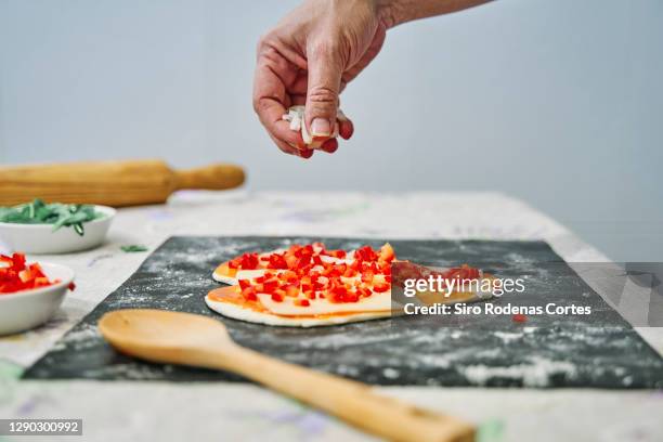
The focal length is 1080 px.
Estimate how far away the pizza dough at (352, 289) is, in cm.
61.5
